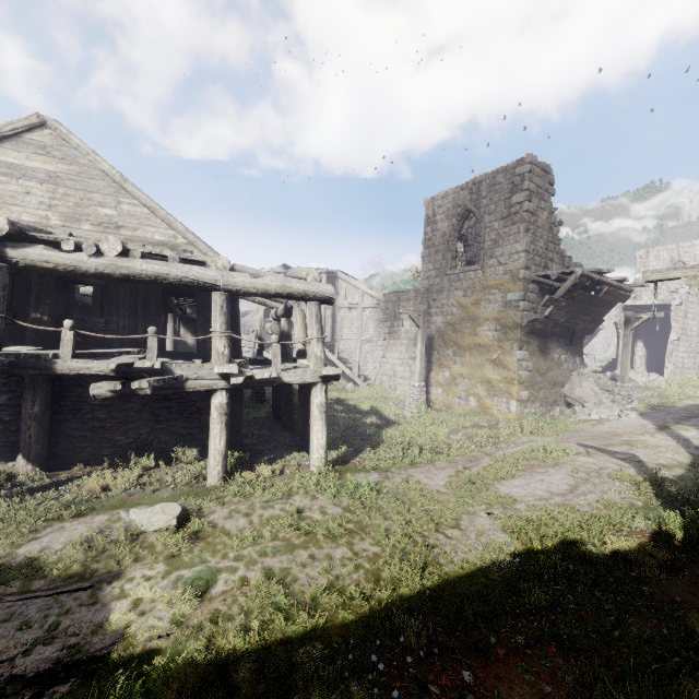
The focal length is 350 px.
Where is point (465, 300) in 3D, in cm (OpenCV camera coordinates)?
(565, -236, 1697)

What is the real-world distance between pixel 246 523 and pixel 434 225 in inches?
683

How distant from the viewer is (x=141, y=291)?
9.74 m

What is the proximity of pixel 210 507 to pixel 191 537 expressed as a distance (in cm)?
114

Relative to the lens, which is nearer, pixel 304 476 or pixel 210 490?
pixel 210 490

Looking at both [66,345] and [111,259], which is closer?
[66,345]

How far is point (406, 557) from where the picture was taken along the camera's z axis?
526 centimetres

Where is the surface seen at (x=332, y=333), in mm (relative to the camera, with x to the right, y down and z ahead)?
(-1528, -1429, 31547)

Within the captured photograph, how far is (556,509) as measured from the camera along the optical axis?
686 cm

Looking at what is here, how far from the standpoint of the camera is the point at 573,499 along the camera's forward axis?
738cm

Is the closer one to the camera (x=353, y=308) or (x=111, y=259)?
(x=111, y=259)

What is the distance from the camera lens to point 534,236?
15.1 meters

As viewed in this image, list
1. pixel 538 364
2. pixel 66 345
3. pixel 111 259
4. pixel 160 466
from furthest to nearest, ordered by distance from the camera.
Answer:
pixel 538 364
pixel 160 466
pixel 111 259
pixel 66 345

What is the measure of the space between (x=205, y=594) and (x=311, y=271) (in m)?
7.37

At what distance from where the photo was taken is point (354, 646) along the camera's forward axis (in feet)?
12.6

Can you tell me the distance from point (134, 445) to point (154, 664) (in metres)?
6.75

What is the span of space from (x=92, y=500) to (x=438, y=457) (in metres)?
8.21

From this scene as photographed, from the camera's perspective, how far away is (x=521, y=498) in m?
7.38

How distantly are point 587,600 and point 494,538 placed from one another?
4.37ft

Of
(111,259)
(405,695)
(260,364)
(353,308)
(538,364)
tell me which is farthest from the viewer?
(353,308)

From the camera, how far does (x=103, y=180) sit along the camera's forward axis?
955cm

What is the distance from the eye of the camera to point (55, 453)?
872 centimetres

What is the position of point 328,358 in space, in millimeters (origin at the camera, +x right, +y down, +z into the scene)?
(-1927, 840, 31625)
